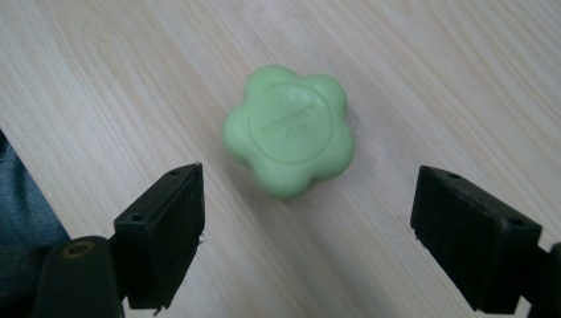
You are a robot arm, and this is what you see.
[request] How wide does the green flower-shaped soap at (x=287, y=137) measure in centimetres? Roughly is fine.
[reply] ~6 cm.
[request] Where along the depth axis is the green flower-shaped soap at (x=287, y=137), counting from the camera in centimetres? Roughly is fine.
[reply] ~13 cm.
